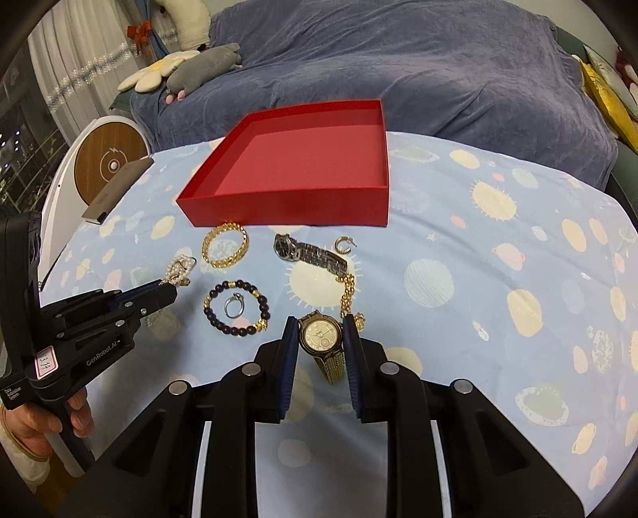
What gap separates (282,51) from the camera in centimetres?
88.4

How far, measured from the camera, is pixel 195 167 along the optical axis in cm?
39.2

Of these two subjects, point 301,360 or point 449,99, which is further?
point 449,99

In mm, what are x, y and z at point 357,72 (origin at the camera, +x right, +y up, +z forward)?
(123, 601, 620)

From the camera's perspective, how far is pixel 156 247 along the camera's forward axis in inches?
11.15

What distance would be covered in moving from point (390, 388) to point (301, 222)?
0.671ft

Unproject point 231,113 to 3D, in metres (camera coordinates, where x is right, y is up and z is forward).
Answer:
(-0.346, 0.571, 0.801)

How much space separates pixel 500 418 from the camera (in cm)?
4.5

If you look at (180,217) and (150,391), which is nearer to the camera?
(150,391)

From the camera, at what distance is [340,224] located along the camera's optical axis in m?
0.25

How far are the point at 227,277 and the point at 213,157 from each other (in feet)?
0.63

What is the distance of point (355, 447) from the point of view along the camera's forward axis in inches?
5.21

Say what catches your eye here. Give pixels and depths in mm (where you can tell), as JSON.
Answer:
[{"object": "gold watch", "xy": [321, 334], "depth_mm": 113}, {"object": "small hoop earring", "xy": [343, 244]}]

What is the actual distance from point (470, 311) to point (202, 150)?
1.696 ft

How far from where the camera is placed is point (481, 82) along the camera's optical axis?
51.9 cm

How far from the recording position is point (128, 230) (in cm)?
32.5

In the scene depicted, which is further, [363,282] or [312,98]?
[312,98]

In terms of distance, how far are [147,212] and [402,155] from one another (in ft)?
1.37
